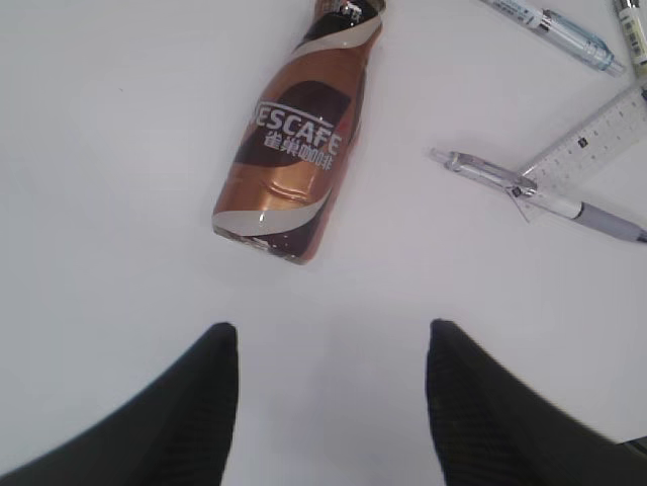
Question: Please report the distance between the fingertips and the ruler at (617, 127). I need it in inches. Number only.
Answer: 10.5

